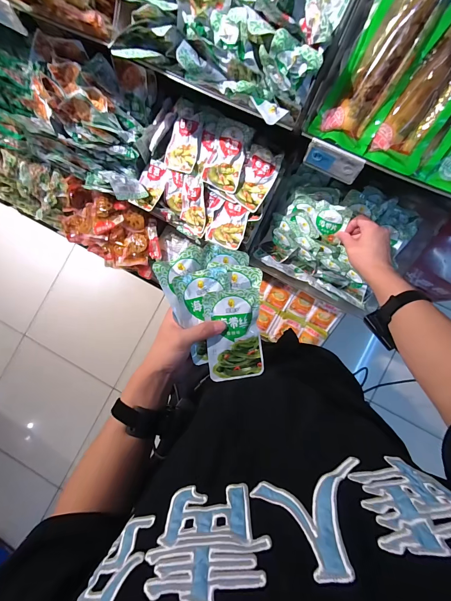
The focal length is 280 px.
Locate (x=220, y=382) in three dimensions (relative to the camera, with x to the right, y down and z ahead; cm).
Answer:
(-0.7, 11.1, 38.3)

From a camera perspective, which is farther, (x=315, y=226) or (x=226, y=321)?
(x=315, y=226)

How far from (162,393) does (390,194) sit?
56.4 centimetres

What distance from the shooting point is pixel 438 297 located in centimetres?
106.4

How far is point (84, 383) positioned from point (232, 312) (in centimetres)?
181.7

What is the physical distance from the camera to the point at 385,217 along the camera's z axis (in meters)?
0.576

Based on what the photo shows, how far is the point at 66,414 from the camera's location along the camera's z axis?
179.8 centimetres

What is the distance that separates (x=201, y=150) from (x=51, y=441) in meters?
1.969

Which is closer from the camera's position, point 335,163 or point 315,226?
point 335,163

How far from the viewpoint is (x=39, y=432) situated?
5.679 feet

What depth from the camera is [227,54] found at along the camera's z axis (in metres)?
0.376

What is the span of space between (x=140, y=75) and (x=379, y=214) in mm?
525

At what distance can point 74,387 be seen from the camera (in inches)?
71.49

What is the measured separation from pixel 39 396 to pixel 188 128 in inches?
72.85

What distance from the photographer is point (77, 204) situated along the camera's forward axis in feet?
2.891

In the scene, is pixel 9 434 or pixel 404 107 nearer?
pixel 404 107

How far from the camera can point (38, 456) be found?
171.2 centimetres

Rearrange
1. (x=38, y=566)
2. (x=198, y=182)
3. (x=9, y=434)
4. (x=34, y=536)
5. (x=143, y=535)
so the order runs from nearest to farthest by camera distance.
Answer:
(x=143, y=535)
(x=38, y=566)
(x=34, y=536)
(x=198, y=182)
(x=9, y=434)

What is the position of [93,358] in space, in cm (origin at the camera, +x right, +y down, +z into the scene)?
(-86.8, 38.2, 185.1)

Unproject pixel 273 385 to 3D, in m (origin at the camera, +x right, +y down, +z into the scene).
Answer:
(0.061, 0.109, 0.360)

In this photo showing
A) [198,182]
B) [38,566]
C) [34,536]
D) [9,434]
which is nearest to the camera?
[38,566]

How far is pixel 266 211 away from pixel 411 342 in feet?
1.180

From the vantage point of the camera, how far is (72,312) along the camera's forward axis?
1.738 metres
